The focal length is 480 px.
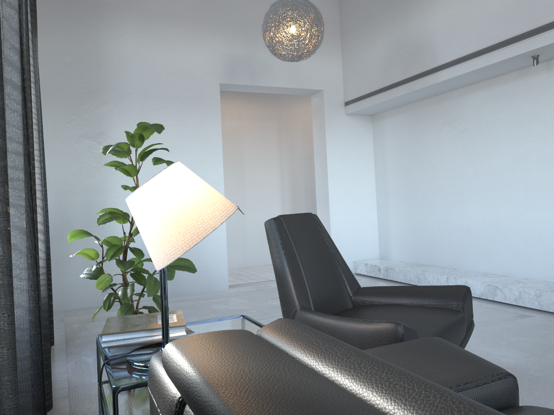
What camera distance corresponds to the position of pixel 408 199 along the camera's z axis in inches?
208

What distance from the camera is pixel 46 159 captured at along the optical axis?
14.2 feet

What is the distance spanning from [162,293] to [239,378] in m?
0.83

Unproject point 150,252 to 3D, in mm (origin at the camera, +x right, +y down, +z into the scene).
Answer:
(-382, 193, 1448)

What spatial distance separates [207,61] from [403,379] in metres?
4.73

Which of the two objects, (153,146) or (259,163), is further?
(259,163)

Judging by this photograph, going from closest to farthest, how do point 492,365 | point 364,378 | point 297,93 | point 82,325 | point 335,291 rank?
point 364,378, point 492,365, point 335,291, point 82,325, point 297,93

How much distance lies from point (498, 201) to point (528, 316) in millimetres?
1195

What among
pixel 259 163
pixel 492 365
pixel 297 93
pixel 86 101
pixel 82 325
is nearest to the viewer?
pixel 492 365

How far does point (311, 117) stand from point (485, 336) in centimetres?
490

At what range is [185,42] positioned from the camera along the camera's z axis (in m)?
4.93

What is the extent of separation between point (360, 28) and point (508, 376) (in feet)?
15.4

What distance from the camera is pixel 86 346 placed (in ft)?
10.2

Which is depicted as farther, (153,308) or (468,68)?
(468,68)

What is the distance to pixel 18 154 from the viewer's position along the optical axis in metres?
1.01

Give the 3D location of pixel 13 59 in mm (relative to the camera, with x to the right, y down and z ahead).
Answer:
(-555, -271, 1008)

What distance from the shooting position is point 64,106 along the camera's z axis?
14.5 ft

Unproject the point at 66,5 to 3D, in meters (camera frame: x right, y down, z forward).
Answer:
(-1.97, -1.71, 4.47)

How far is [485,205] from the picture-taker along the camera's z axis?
14.2ft

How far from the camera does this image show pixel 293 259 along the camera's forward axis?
2.17 metres

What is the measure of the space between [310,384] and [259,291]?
417 centimetres

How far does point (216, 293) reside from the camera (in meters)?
4.80

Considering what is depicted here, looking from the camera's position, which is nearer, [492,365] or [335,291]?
[492,365]
